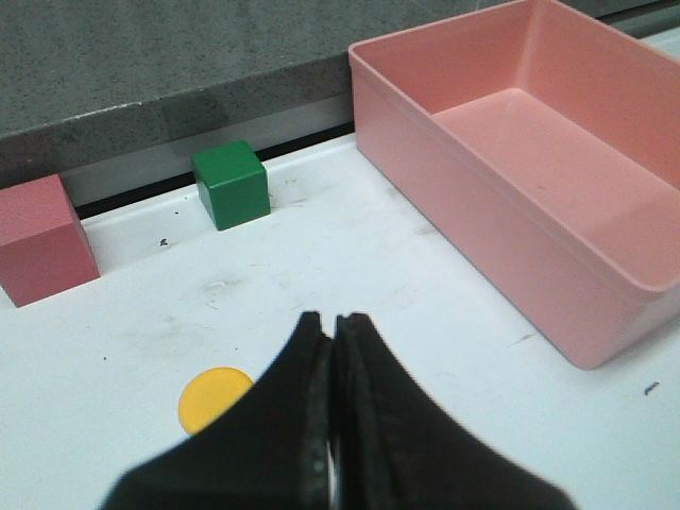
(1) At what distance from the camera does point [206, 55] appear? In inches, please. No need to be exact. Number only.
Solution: 18
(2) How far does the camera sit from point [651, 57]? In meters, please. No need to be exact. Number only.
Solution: 0.47
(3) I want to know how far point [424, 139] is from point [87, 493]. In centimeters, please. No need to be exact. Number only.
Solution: 32
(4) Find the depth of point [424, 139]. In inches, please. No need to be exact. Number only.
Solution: 16
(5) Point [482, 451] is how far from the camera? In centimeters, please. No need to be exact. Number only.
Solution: 7
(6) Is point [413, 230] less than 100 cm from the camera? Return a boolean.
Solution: True
